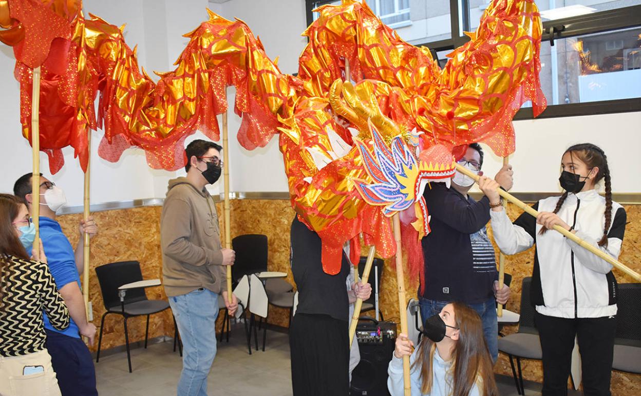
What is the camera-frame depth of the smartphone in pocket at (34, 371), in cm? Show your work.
Opposite edges: (22, 370), (44, 370)
Physical span parallel to the image plane ≈ 8.3 cm
Span in pixels = 44 - 22 = 22 px
Focal length ≈ 630 px
Depth = focal length * physical span / span in pixels = 630 * 8.3 / 22 = 237.7 cm
